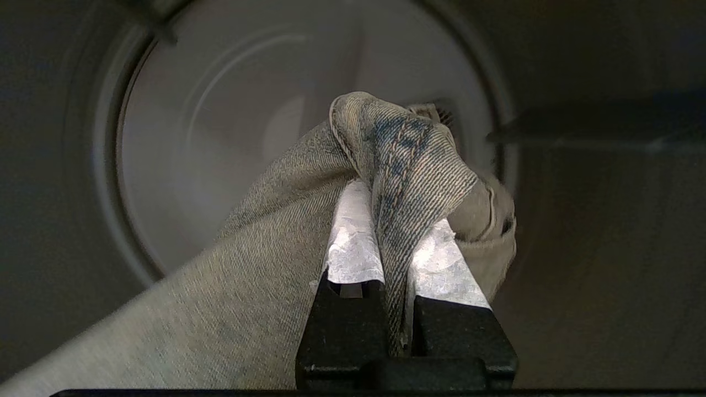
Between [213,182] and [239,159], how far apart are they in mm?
56

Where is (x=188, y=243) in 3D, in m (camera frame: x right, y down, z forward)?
(-0.271, 0.073, 0.577)

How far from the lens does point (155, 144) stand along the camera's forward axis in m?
0.537

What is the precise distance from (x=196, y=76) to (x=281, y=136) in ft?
0.492

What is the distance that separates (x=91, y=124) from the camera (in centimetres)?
47.5

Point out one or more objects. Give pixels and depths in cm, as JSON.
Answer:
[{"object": "dryer drum", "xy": [231, 137], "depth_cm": 56.8}]

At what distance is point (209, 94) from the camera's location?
1.778 feet

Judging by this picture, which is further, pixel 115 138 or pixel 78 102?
pixel 115 138

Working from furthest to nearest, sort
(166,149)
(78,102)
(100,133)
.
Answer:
(166,149)
(100,133)
(78,102)

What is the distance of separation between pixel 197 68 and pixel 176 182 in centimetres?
17.6

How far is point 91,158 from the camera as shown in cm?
48.8

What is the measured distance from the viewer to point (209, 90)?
538 millimetres

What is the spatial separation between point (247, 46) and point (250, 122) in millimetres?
113

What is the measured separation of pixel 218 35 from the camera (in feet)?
1.641

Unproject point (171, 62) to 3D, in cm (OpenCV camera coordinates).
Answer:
(-26.3, -19.3, 50.5)

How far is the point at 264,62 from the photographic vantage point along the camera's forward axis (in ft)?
1.774

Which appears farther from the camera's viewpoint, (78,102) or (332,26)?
(332,26)

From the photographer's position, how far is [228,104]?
1.812 ft
